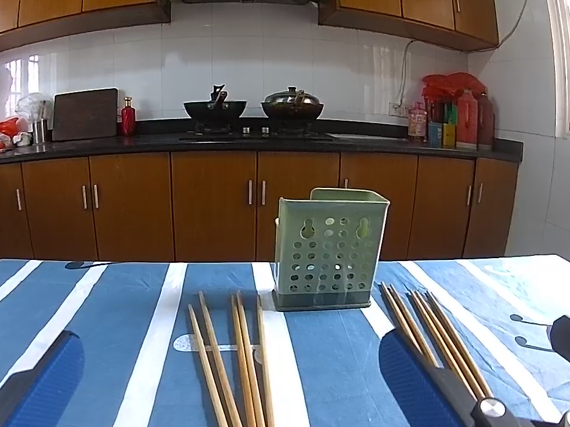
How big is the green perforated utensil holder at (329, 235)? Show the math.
Actual size ≈ 15.5 cm
Edges: (329, 308), (333, 188)
Size in the image = √((333 - 329)² + (308 - 188)²) = 120 px
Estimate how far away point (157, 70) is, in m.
1.917
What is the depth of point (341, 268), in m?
0.424
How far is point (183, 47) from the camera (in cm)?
188.0
